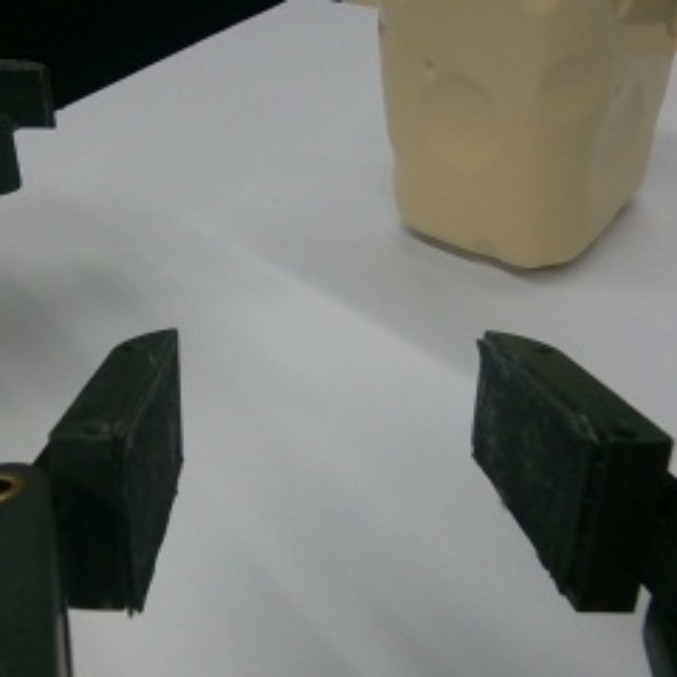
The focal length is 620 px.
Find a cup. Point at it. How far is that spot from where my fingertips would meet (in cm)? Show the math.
Where the fingertips would meet: at (326, 373), depth ~ 11.2 cm
Cup: at (523, 119), depth ~ 18.9 cm
Forward = object depth - fingertip depth = 18.9 - 11.2 = 7.7 cm
Right of the fingertips ~ 6.7 cm
Down from the fingertips ~ -7.4 cm
Straight-line distance = sqrt(forward**2 + right**2 + down**2) = sqrt(7.7**2 + 6.7**2 + (-7.4)**2) = 12.6 cm
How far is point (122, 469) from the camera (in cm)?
6.8
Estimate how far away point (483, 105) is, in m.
0.195
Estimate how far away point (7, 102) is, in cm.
22.6
